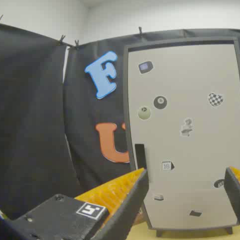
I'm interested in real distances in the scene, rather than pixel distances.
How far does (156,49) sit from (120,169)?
1.002 meters

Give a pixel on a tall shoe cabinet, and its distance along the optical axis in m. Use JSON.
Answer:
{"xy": [186, 135], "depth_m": 0.448}

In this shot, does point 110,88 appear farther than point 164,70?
Yes

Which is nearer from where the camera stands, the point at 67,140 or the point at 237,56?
the point at 237,56

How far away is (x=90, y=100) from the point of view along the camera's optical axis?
123.3 cm

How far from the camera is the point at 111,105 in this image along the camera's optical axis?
1145 millimetres

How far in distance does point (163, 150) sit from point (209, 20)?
1.328 meters

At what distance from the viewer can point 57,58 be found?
1278 mm

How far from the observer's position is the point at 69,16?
1.343 metres

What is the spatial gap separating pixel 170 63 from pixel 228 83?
192 millimetres

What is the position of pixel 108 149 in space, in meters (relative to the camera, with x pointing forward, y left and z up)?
(1.187, 0.092, -0.248)

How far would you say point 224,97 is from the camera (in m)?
0.390

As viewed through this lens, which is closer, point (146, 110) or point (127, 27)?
point (146, 110)

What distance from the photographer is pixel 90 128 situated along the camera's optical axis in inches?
50.39

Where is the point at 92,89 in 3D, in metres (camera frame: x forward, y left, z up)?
(1.223, 0.222, 0.256)

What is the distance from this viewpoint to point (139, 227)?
687mm

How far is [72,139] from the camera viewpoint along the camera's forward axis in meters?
1.359

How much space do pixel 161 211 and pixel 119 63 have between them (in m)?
1.042

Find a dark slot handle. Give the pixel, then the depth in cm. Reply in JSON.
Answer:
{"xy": [140, 156], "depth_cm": 51.6}
